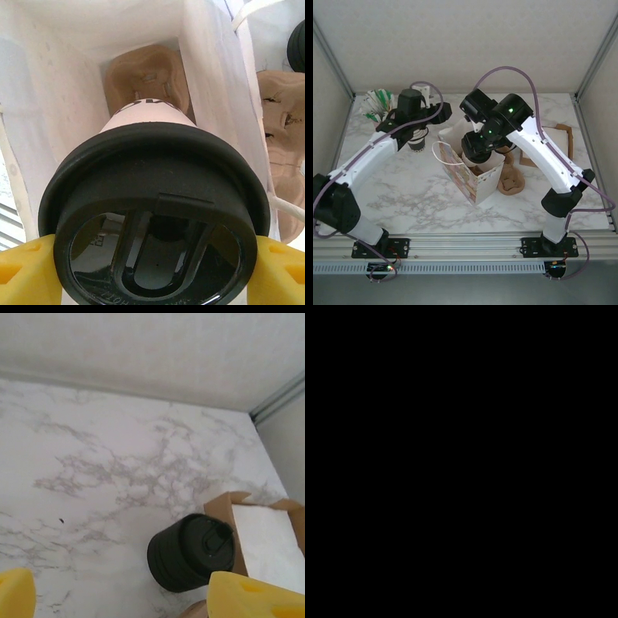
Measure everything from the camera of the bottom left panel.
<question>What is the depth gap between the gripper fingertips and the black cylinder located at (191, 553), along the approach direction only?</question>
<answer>8.1 in</answer>
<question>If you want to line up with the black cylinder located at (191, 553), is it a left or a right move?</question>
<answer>right</answer>
